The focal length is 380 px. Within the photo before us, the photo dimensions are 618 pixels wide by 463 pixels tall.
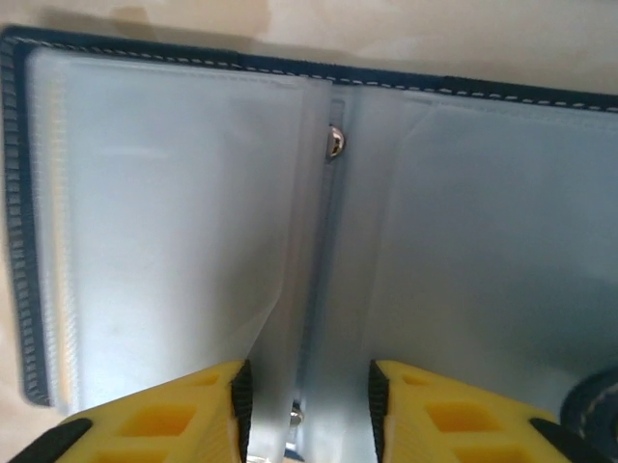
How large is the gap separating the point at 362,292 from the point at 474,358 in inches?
1.15

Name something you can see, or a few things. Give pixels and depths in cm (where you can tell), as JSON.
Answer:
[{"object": "loose clear sleeve", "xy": [193, 222]}, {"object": "card holder", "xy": [502, 241], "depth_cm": 8.1}]

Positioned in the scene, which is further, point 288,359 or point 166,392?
point 288,359

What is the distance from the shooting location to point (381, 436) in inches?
3.19

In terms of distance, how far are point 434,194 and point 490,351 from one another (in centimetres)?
3.8

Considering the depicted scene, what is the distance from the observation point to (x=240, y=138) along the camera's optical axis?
0.083 meters

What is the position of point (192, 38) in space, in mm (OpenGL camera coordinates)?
(-27, 47, -89)

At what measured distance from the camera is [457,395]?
0.233 feet

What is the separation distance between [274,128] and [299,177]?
12mm

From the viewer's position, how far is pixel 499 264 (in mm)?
82

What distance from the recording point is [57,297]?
0.348ft

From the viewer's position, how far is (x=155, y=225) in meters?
0.093

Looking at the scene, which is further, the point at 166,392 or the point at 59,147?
the point at 59,147

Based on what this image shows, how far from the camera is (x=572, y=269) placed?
0.080 metres

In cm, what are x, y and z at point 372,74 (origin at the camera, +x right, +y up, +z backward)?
(1.4, 3.5, -8.1)

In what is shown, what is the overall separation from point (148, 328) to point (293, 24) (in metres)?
0.083

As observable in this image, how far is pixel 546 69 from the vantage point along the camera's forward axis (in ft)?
0.251
